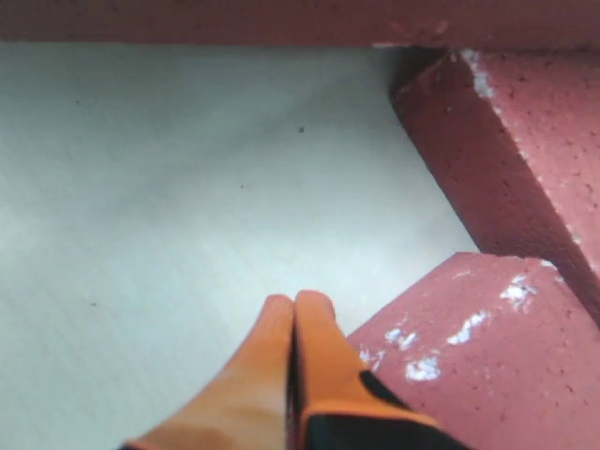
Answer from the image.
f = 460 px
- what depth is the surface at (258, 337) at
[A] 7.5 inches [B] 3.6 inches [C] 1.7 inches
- B
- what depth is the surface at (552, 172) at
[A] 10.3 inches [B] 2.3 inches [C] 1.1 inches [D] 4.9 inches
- D
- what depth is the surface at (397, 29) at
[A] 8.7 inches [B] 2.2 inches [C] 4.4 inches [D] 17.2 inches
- C
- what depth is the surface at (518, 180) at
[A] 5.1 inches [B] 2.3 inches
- A
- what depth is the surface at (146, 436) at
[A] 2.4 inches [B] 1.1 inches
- A
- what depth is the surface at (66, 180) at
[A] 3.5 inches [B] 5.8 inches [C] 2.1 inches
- B
